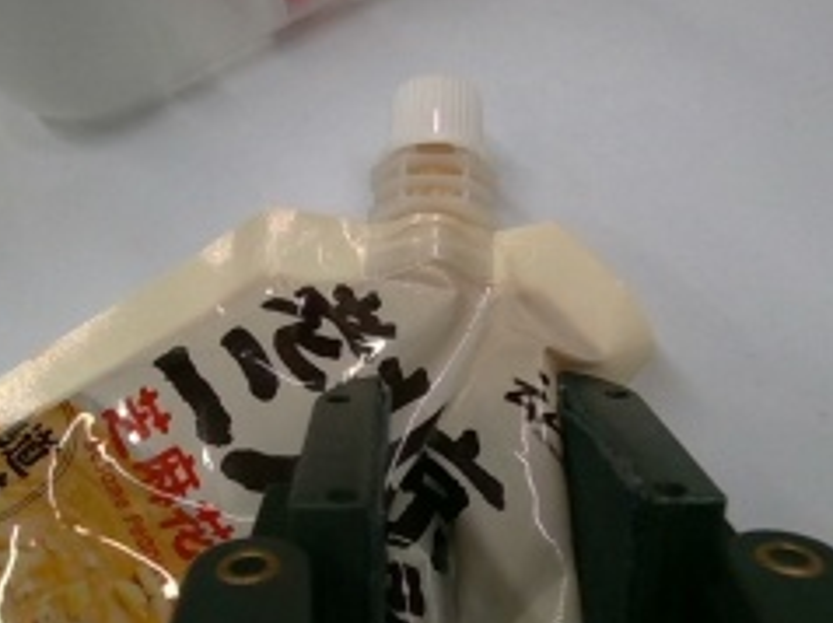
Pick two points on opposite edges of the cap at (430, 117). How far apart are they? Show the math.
Actual size ≈ 1.5 cm
Edges: (393, 117), (481, 117)
Apparent size = 481 - 393 = 88 px
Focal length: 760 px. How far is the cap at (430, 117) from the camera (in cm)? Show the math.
Depth = focal length * actual size / apparent size = 760 * 1.5 / 88 = 13.0 cm
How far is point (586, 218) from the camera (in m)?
0.14
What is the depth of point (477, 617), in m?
0.09
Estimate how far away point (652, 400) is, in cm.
11.7
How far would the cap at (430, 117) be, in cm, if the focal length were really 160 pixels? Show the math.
Depth = focal length * actual size / apparent size = 160 * 1.5 / 88 = 2.7 cm
